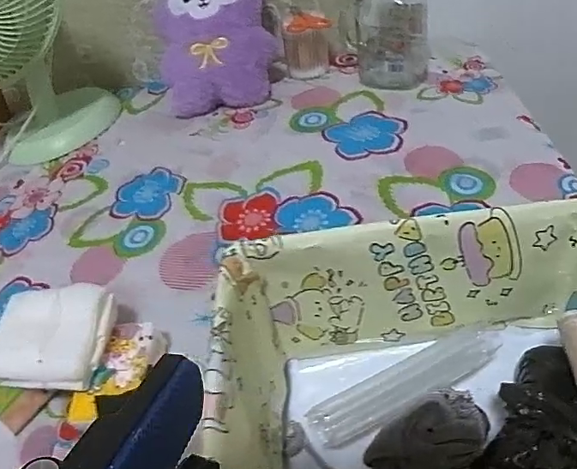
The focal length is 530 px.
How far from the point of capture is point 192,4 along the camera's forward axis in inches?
22.71

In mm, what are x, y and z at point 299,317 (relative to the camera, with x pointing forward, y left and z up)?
(282, -5, -45)

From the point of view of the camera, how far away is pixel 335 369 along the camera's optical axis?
0.30 metres

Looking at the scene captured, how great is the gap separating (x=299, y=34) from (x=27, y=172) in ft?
1.22

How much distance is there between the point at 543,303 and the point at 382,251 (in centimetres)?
10.8

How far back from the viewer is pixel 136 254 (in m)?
0.43

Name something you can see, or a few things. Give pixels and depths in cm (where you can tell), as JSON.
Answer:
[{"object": "yellow fabric box", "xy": [407, 278], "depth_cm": 26.5}, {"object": "folded white cloth", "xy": [52, 335], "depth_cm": 30.7}, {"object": "clear plastic pack", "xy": [407, 381]}]

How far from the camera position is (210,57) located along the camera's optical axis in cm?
57.9

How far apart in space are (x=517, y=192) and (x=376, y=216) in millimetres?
122

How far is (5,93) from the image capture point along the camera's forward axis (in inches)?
29.38

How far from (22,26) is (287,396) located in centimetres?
45.6

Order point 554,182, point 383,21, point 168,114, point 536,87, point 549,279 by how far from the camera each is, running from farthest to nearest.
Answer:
point 536,87, point 168,114, point 383,21, point 554,182, point 549,279

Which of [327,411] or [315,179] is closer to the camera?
[327,411]

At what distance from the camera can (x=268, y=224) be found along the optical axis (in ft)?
1.42

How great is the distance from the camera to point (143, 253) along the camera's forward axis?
1.416 ft

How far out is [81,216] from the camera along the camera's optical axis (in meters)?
0.49

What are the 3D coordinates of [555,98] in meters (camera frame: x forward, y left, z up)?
(0.739, -0.417, 0.218)

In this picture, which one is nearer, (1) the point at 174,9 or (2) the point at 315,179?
(2) the point at 315,179
